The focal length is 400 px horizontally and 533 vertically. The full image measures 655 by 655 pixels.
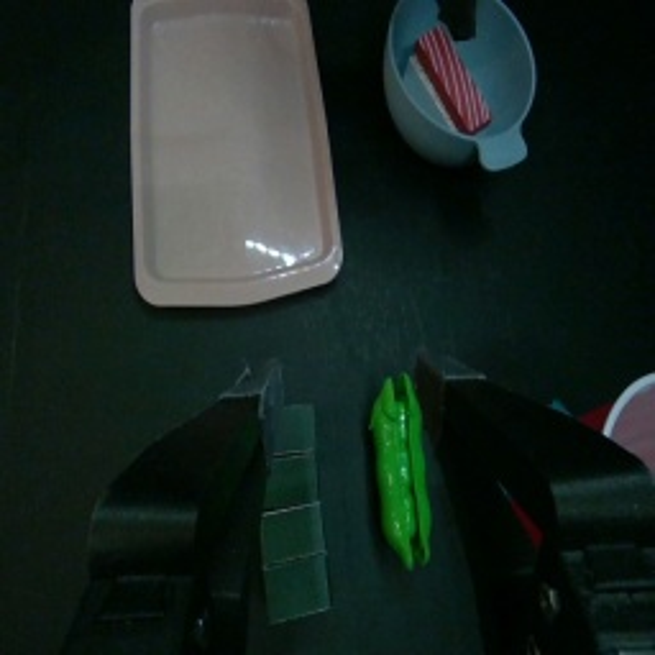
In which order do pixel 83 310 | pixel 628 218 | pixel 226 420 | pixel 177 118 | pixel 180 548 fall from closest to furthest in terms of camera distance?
pixel 180 548, pixel 226 420, pixel 83 310, pixel 177 118, pixel 628 218

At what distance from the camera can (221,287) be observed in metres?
0.256

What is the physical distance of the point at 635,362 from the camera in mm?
298

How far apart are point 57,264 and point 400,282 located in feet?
0.734

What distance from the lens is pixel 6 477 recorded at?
216 mm

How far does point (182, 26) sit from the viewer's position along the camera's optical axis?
31.2 centimetres

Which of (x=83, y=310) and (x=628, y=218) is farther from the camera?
(x=628, y=218)

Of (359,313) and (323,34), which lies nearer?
(359,313)

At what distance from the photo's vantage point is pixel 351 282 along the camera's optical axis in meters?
0.278

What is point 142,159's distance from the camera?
0.892 ft

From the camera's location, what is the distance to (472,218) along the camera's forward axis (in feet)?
1.014

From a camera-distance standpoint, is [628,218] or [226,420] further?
[628,218]

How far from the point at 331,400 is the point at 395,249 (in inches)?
3.80

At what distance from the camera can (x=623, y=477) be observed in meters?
0.074

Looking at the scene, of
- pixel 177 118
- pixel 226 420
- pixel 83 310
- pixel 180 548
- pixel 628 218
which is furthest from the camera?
pixel 628 218

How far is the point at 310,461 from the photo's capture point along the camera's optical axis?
21.9cm

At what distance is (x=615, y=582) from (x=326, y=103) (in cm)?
30.3

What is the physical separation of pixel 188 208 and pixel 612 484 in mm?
261

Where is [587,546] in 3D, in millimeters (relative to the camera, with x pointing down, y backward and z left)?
(30, -72, -46)

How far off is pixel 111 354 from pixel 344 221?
0.545 feet

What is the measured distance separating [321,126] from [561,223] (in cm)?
20.1

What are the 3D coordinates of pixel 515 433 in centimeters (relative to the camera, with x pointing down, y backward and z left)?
(1.8, -8.8, -4.1)

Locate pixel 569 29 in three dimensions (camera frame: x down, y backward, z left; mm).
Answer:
(-218, -390, -235)
